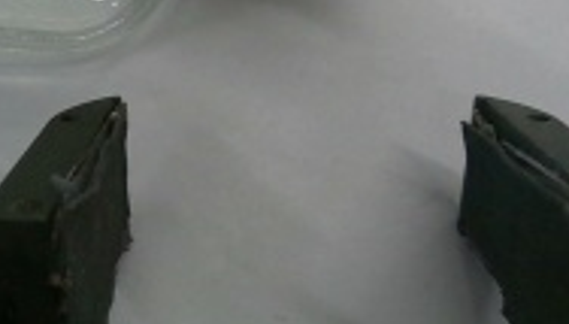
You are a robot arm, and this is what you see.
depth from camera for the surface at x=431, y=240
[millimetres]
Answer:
~112 mm
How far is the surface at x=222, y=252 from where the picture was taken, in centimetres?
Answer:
~10.9 cm
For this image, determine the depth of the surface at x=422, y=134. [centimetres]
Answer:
~12.0 cm
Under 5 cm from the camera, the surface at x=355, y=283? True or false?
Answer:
false
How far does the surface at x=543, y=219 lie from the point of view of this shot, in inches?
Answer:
~3.0 in
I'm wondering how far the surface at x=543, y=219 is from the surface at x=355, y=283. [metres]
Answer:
~0.038 m
